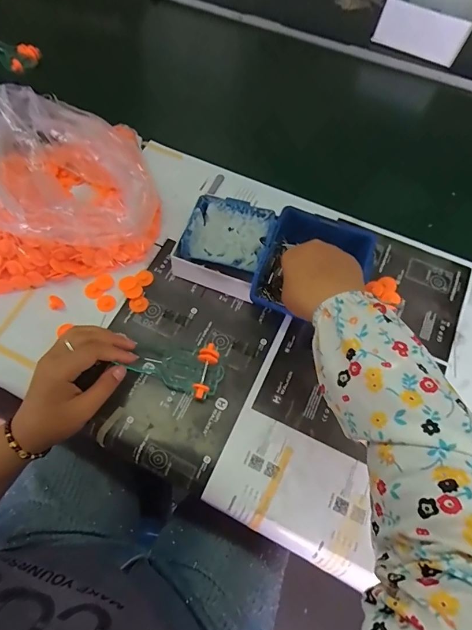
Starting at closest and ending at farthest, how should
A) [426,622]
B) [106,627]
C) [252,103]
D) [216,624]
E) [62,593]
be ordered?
1. [426,622]
2. [106,627]
3. [62,593]
4. [216,624]
5. [252,103]

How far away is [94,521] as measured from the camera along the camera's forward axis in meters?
0.459

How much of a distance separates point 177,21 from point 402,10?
634mm

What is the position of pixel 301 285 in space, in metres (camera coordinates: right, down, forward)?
(0.065, -0.028, 0.376)

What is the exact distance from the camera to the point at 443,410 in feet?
0.800

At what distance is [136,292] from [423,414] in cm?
33.3

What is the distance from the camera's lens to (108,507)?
18.73 inches

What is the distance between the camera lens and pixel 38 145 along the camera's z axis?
1.662 ft

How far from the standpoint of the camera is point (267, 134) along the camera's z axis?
0.970 meters

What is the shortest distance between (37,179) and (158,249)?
20.2 cm

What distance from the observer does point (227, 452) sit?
0.370m

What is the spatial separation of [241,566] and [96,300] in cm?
38.2

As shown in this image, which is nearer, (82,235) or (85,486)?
(82,235)

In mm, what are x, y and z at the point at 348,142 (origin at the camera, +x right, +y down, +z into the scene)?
(268, -411, 934)

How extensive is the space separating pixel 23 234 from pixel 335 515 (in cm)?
45.6

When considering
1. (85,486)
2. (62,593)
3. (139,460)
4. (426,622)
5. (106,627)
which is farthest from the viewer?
(85,486)

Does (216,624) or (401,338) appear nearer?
(401,338)

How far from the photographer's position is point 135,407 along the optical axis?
38.4 cm

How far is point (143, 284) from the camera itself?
17.80 inches

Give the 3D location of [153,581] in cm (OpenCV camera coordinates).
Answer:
(-9.2, 30.1, 38.6)

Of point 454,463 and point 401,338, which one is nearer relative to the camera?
point 454,463

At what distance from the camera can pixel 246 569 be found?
445 mm

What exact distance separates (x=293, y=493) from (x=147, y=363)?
8.09 inches
